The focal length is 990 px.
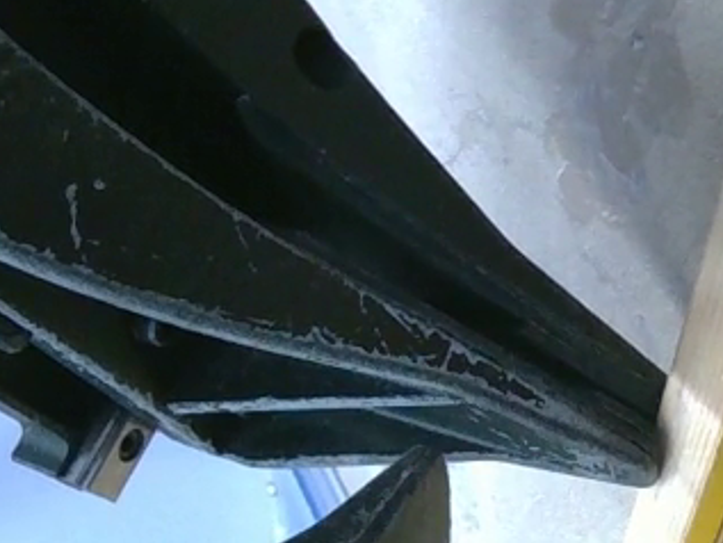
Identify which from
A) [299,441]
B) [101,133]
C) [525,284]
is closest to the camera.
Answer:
[101,133]

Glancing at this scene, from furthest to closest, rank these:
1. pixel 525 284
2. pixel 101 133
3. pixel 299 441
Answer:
pixel 299 441 > pixel 525 284 > pixel 101 133

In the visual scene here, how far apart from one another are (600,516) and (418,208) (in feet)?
0.389

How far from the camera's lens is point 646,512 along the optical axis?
0.550ft

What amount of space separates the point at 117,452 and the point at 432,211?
2.96 inches

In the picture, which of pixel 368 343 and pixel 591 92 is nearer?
pixel 368 343

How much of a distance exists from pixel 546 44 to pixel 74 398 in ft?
0.365

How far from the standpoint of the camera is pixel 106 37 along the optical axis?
0.449ft

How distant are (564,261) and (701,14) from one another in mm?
77

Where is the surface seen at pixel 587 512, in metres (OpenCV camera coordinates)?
(0.055, 0.059, 0.237)

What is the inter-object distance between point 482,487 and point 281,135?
0.199 metres

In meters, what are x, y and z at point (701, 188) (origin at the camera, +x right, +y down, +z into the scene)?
(0.057, -0.015, 0.162)

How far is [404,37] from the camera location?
28.3 centimetres

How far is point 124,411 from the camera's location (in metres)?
0.181

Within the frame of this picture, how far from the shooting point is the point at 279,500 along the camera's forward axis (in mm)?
693

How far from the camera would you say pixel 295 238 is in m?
0.148

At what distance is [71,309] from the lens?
14.8cm

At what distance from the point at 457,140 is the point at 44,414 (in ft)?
0.419

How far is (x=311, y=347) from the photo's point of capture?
13.9 cm

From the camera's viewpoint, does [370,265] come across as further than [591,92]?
No

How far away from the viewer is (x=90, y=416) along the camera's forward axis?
0.182 metres

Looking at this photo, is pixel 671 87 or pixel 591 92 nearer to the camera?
pixel 671 87

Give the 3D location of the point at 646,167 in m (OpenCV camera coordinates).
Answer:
(0.052, -0.020, 0.178)
